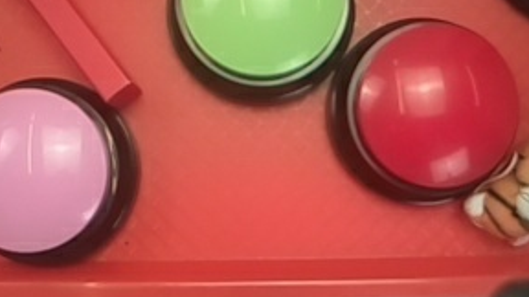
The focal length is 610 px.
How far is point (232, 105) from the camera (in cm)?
29.6
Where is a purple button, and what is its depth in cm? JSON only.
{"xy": [28, 154], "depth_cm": 25.9}
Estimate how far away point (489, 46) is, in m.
0.276
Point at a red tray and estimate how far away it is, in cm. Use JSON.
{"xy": [248, 217], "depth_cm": 29.3}
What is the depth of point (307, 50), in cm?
27.3
